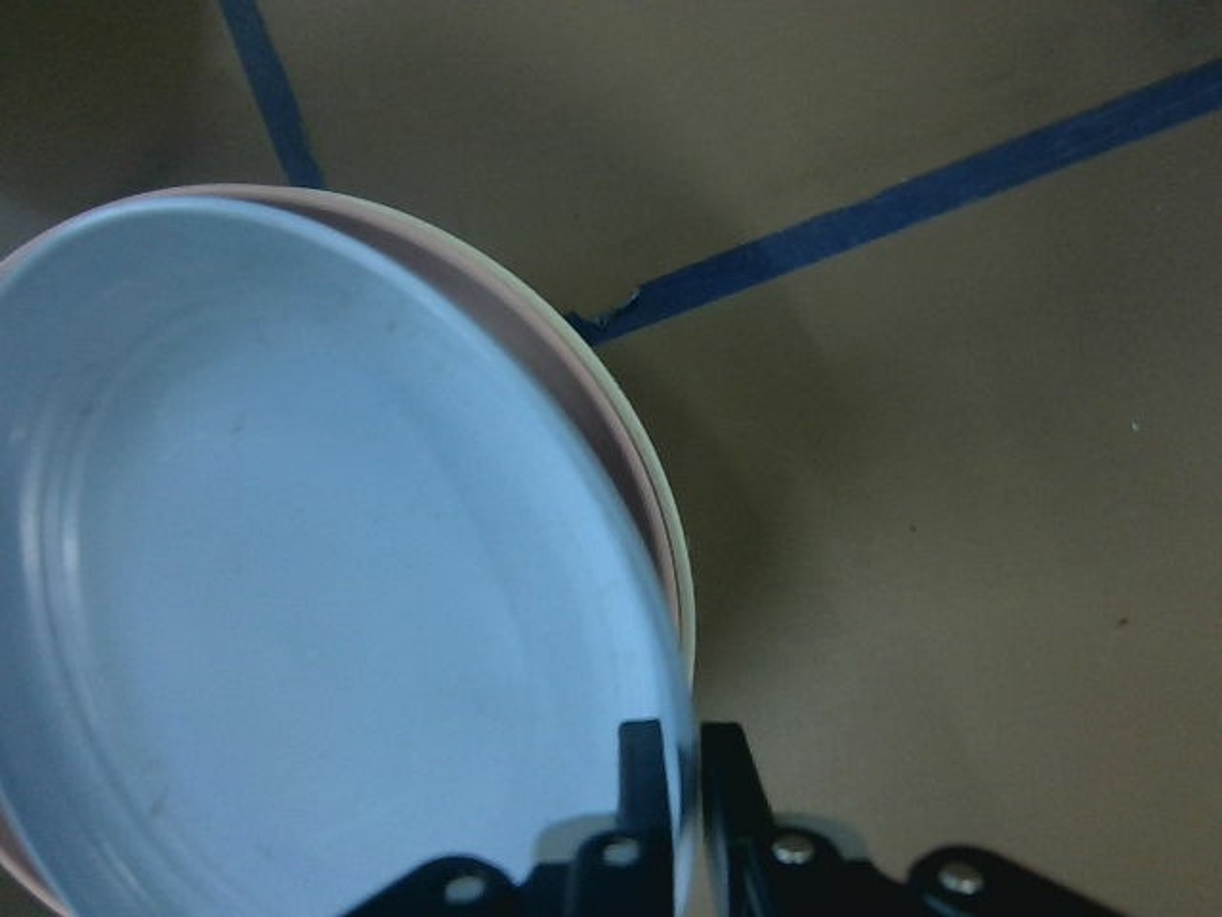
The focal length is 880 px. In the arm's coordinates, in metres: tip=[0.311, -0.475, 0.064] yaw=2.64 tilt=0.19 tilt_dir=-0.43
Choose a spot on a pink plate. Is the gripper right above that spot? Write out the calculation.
Pink plate: at (606, 423)
Where the gripper would land: (714, 660)
Error right in the picture ≈ -0.019 m
Error up in the picture ≈ 0.064 m
Picture right, in the arm's axes = (cos(yaw), sin(yaw)) = (cos(2.64), sin(2.64)) = (-0.877, 0.481)
Picture up, in the arm's axes = (-sin(yaw), cos(yaw)) = (-0.481, -0.877)
Move = error right * picture right + error up * picture up = -0.019 * (-0.877, 0.481) + 0.064 * (-0.481, -0.877) = (-0.014, -0.065) m
Target = tip + move = (0.311, -0.475) + (-0.014, -0.065) = (0.297, -0.540) m
Length of the move = sqrt((-0.014)^2 + (-0.065)^2) = 0.066 m
Lined up (within 0.02 m)? 0.066 >= 0.02, so no
